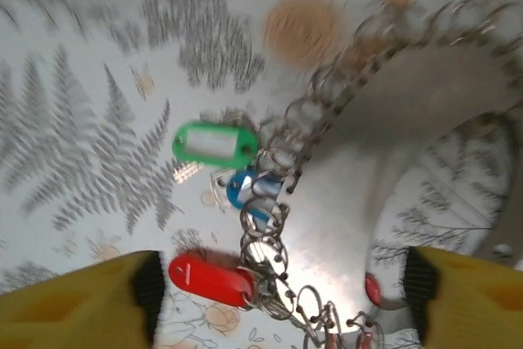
gripper aperture needed for the green-headed key located at 229,147 in millimeters? -> Around 23mm across.
How long is the red-tagged key located at 219,284, as best you can tell in millimeters? -> About 48mm, I think.
Longest side of the green-headed key located at 229,147 — how long in millimeters? -> I'd guess 47mm.
